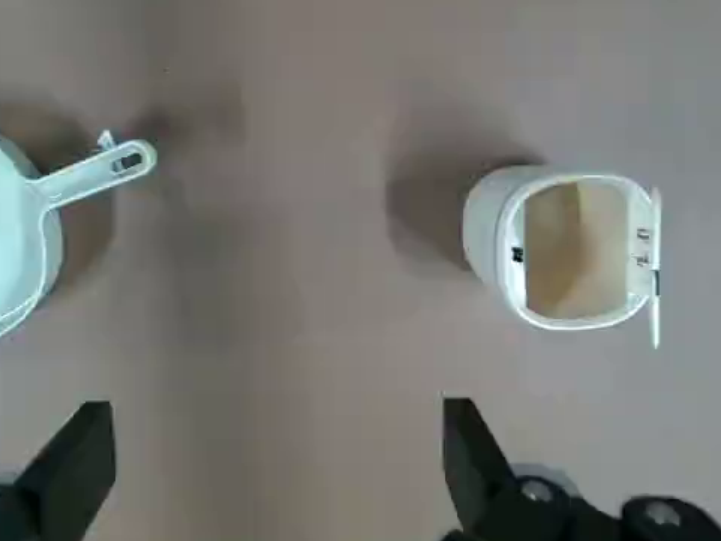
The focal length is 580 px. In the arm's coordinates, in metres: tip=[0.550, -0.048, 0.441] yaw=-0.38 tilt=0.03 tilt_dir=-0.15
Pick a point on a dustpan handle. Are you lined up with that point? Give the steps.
Dustpan handle: pixel (125, 162)
Going straight down, the gripper lands at: (295, 209)
Offset right in the image ≈ -0.149 m
Offset up in the image ≈ 0.052 m
Image right, in the arm's axes = (cos(yaw), sin(yaw)) = (cos(-0.38), sin(-0.38)) = (0.929, -0.371)
Image up, in the arm's axes = (-sin(yaw), cos(yaw)) = (0.371, 0.929)
Move = offset right × image right + offset up × image up = -0.149 × (0.929, -0.371) + 0.052 × (0.371, 0.929) = (-0.119, 0.104) m
Goal = tip + move = (0.550, -0.048) + (-0.119, 0.104) = (0.431, 0.056) m
Length of the move = √((-0.119)² + 0.104²) = 0.158 m
Lined up (within 0.02 m)? 0.158 ≥ 0.02, so no
